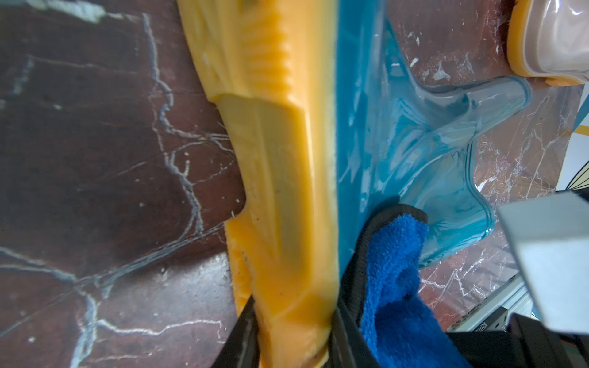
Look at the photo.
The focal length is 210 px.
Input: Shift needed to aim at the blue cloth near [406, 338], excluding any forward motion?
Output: 5.2 cm to the right; 1.5 cm down
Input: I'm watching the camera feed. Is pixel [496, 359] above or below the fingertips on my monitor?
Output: below
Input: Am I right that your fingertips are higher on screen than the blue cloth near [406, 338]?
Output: yes
